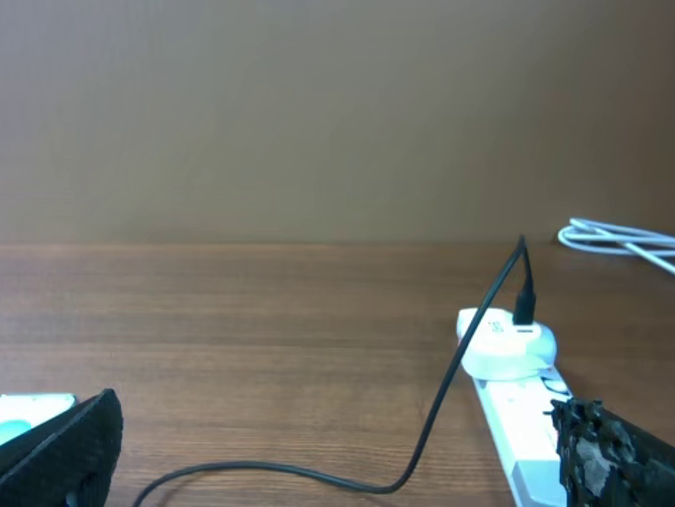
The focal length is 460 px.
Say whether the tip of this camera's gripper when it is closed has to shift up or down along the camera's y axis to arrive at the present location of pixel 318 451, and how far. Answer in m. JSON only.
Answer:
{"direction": "down", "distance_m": 0.102}

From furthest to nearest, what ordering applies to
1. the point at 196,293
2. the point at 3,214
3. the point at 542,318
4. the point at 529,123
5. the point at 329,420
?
the point at 3,214 → the point at 529,123 → the point at 196,293 → the point at 542,318 → the point at 329,420

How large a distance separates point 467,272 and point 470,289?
44mm

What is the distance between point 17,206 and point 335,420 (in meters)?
0.55

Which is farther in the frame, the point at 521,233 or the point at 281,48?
the point at 521,233

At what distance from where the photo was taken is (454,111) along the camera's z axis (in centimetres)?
56.6

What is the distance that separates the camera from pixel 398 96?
0.56 metres

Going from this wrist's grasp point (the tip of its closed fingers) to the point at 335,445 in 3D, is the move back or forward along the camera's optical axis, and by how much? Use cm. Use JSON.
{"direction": "forward", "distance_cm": 22.4}

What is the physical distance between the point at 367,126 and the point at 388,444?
39.0cm

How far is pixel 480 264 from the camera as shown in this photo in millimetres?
572

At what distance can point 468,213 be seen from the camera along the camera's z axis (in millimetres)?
623

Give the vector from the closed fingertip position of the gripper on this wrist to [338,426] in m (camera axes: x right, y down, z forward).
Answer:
(0.000, 0.092, 0.240)

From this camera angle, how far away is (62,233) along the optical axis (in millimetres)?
638

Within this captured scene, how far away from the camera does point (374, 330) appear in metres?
0.45

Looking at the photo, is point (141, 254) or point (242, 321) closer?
point (242, 321)

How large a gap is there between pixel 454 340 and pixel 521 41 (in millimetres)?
362

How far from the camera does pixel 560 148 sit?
0.58 metres

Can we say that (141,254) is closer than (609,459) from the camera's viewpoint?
No

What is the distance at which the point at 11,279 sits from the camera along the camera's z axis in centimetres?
54.3

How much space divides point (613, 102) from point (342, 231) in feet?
1.25

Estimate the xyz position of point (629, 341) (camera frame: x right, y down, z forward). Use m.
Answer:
(0.275, 0.083, 0.423)

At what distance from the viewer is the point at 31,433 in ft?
0.24

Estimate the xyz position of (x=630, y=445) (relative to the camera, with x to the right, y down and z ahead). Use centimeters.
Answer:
(4.7, 3.1, 7.2)

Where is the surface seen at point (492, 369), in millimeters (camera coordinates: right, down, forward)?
(115, 86, 335)

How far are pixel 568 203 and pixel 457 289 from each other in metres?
0.23

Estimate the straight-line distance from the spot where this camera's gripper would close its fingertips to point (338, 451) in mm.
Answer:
242

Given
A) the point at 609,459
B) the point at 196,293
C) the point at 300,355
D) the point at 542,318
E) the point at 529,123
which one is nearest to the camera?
the point at 609,459
